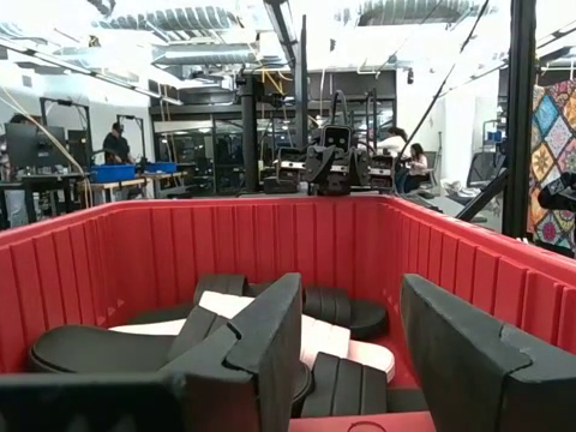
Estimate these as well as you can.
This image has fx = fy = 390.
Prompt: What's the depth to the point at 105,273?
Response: 529 millimetres

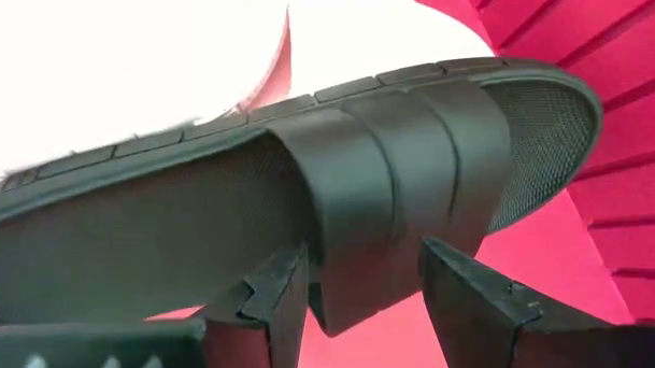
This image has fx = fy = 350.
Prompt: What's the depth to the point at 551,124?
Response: 150 millimetres

